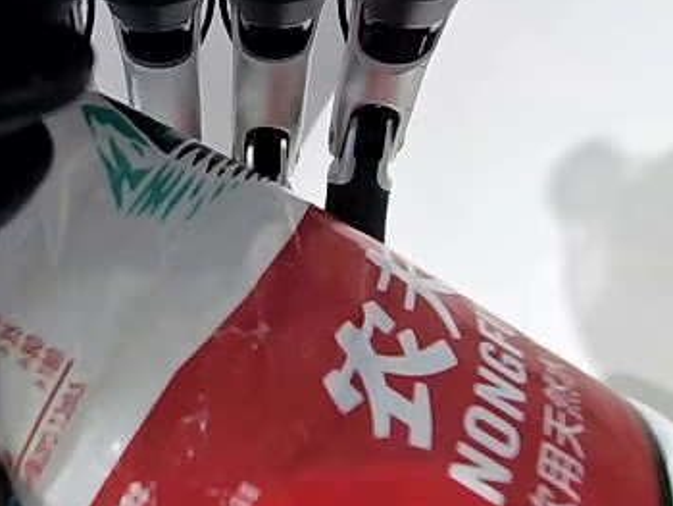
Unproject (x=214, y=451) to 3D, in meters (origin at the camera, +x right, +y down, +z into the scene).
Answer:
(-0.015, 0.024, 0.073)

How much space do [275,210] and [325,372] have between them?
1.03 inches

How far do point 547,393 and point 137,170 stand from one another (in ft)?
0.22

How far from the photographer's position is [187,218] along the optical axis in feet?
0.28

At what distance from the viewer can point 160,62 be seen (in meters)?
0.11

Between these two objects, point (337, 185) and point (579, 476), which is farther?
point (337, 185)

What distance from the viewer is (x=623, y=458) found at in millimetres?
89

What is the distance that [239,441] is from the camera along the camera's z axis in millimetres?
74

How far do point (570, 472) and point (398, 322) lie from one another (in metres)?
0.03

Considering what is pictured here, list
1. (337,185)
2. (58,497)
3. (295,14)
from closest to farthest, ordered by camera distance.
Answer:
(58,497), (295,14), (337,185)

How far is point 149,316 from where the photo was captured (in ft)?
0.25

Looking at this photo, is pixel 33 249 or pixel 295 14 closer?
pixel 33 249

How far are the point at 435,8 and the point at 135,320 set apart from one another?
7.3cm

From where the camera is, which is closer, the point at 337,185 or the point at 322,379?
the point at 322,379

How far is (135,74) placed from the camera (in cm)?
11.7

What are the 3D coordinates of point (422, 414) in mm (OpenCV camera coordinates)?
(11, 21, 82)

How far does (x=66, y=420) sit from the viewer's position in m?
0.07

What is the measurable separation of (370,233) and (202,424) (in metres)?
0.09

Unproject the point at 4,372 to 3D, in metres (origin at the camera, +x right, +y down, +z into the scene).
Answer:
(-0.043, 0.016, 0.071)

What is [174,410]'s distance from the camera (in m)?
0.07

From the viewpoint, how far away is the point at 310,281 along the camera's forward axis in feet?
0.28

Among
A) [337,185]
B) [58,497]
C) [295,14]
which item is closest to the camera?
[58,497]

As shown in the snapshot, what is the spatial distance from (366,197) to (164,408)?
3.34 inches
